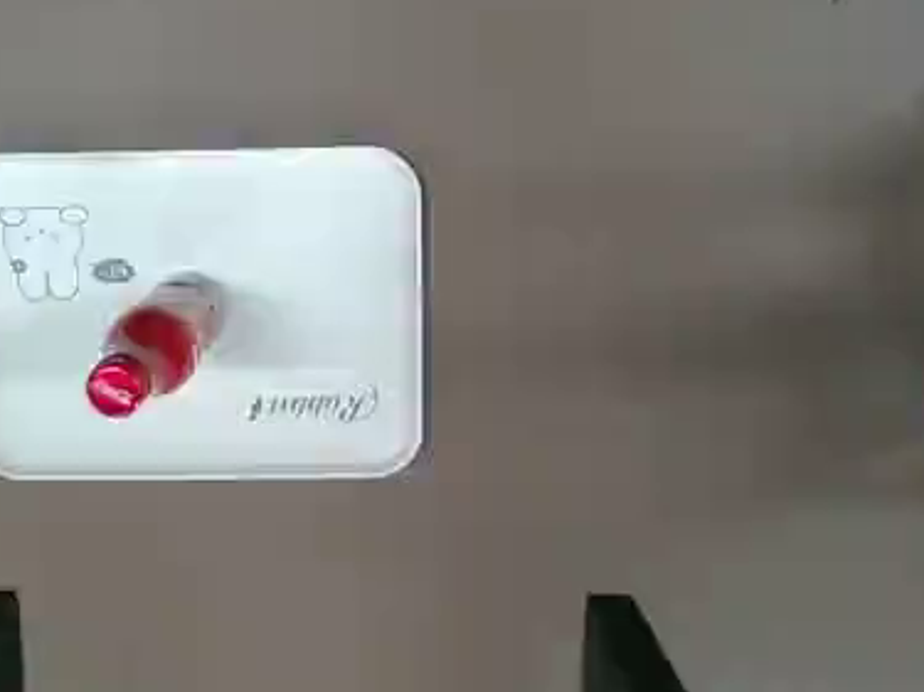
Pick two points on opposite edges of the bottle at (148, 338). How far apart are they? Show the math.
Real size: about 4.9 cm
Opposite edges: (124, 313), (188, 378)
Size in pixels = sqrt((188 - 124)^2 + (378 - 313)^2) = 91 px
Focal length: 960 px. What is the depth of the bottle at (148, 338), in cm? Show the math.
Depth = focal length * real size / size in pixels = 960 * 4.9 / 91 = 51.7 cm
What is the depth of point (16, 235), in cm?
62.8
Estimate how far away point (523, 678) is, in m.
0.682
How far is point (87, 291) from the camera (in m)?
0.634
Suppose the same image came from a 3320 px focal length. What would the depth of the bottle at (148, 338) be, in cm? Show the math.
Depth = focal length * real size / size in pixels = 3320 * 4.9 / 91 = 178.8 cm
